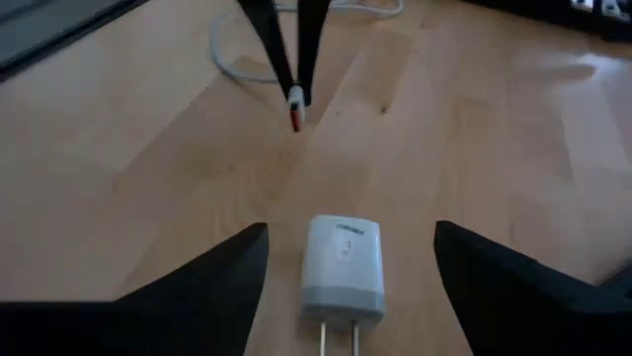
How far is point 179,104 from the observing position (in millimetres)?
212

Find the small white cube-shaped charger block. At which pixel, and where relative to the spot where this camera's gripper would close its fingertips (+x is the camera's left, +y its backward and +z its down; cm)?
[343, 259], offset (0.2, -0.9, 1.1)

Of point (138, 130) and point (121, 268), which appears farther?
point (138, 130)

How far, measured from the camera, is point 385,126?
0.218 metres

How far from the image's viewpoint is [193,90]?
0.728 feet

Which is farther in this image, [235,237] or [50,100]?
[50,100]

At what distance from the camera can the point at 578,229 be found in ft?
0.595

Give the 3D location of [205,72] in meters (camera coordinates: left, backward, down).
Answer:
(0.084, -0.235, -0.079)

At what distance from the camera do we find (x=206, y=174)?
0.584ft

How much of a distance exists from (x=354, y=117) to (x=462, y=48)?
155 mm

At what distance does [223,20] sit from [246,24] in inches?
0.85

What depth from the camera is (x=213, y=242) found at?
15.3cm

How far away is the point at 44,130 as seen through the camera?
0.186 metres

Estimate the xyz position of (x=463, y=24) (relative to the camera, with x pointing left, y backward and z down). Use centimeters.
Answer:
(-14.9, -32.7, -16.0)

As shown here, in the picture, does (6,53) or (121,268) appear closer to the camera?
(121,268)

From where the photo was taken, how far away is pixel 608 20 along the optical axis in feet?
1.071

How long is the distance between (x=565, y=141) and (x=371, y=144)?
0.483 feet

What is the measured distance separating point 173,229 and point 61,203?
59mm
